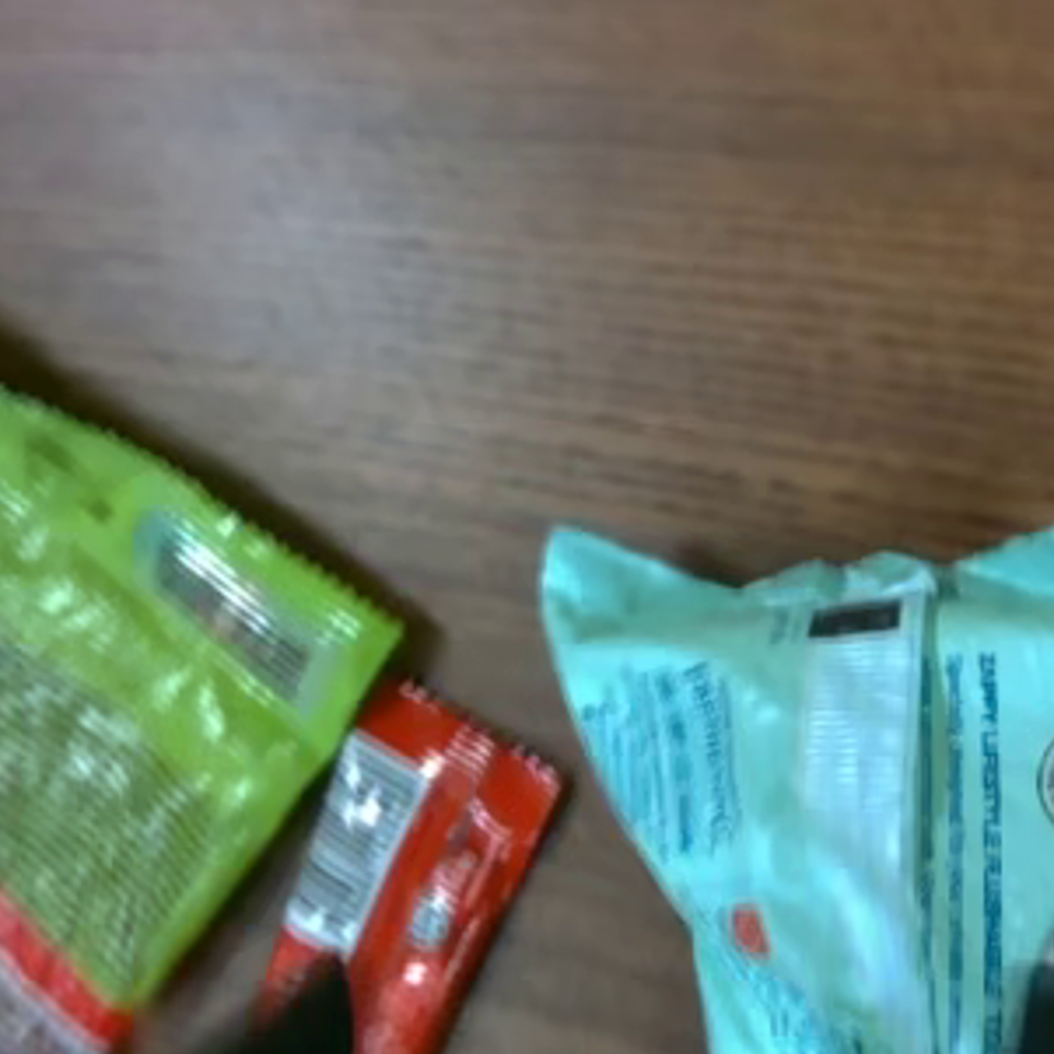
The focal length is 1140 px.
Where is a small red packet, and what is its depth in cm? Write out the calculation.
Location: (439, 800)
Endpoints: (285, 917), (457, 998)
Size in the image = √((457 − 285)² + (998 − 917)²) = 190 px
Real size ≈ 3.0 cm
Distance = focal length × real size / size in the image = 1140 × 3.0 / 190 = 18.0 cm
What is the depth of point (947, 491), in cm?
15.7
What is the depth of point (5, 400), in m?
0.18
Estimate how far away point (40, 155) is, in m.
0.20
